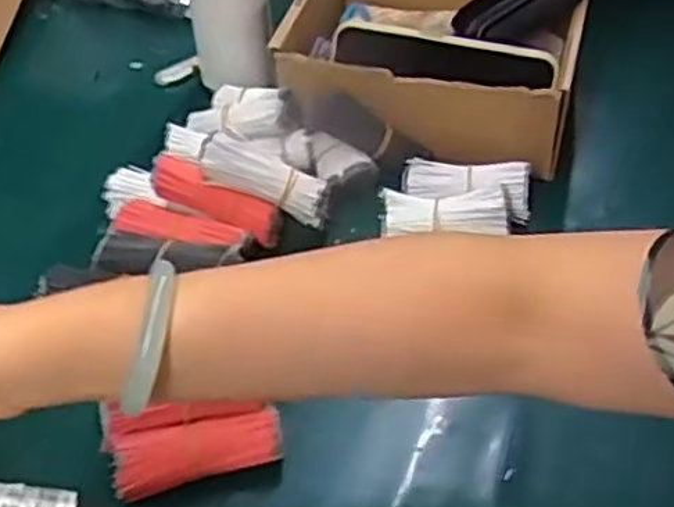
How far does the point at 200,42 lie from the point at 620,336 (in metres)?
0.498

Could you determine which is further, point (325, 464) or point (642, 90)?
point (642, 90)

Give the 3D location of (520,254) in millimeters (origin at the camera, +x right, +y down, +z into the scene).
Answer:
(80, 1, 379)

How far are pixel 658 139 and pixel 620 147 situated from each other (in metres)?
0.030

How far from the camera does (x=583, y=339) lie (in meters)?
0.368

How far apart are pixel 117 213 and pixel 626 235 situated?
1.199ft

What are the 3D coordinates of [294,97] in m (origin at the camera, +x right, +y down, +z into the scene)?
(-0.031, -0.114, 0.646)

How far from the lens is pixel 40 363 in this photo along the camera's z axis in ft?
1.173

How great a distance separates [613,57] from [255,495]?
0.483 metres

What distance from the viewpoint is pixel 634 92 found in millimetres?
728

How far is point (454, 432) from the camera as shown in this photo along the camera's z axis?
0.501 m

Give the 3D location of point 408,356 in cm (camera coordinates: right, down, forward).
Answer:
(3.1, 4.5, 38.3)

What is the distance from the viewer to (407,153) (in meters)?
0.657

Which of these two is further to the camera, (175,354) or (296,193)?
(296,193)

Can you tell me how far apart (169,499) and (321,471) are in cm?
8.5

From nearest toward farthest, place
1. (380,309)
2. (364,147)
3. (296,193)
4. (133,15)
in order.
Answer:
(380,309), (296,193), (364,147), (133,15)

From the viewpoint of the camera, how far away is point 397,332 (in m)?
0.375

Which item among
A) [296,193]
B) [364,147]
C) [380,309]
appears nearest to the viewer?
[380,309]

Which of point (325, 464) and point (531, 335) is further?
point (325, 464)

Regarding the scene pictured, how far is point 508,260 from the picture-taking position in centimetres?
37.5

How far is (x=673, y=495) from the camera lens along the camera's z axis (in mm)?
464

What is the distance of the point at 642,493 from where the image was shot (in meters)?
0.468

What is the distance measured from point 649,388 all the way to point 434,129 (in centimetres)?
31.1
